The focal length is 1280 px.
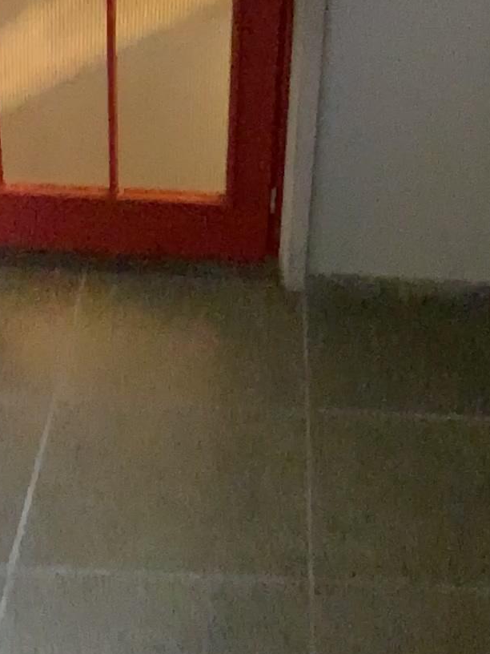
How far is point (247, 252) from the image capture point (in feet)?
13.9

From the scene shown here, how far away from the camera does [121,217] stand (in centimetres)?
424

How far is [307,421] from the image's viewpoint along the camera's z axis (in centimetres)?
363

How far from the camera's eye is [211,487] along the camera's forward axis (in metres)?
3.37

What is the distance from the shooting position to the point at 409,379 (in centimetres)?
382

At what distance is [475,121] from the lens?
3.85 m

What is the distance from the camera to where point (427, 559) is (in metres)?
3.18

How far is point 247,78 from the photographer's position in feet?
13.1

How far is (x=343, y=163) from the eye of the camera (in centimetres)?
395
